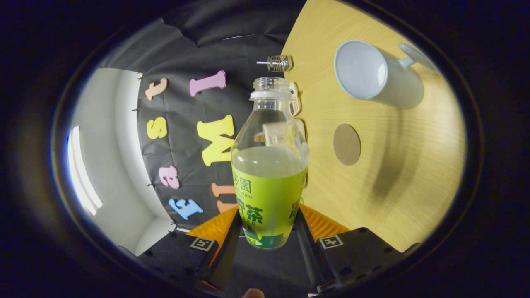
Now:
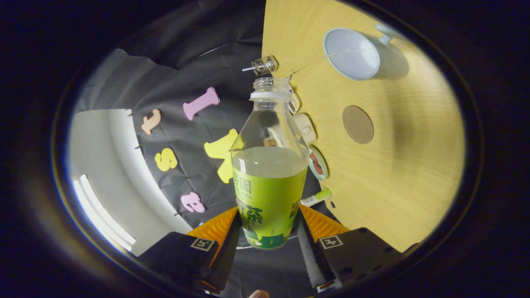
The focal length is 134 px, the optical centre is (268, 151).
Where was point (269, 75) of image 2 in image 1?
[280, 74]
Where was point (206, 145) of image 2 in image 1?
[199, 123]
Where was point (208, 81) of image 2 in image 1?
[221, 65]
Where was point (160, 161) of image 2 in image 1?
[151, 128]
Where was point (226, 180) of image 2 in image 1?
[208, 163]
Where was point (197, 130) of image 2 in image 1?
[196, 107]
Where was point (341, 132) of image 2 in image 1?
[328, 146]
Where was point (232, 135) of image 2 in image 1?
[227, 121]
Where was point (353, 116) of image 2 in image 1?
[345, 135]
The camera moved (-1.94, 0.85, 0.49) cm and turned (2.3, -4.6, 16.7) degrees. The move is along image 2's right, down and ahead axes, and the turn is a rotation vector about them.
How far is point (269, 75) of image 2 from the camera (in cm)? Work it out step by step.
Match in image 1: (280, 74)
Lens distortion: too large to triangulate
Depth ≈ 69.9 cm
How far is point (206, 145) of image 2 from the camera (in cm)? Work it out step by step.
Match in image 1: (199, 123)
Lens distortion: too large to triangulate
Depth ≈ 82.1 cm
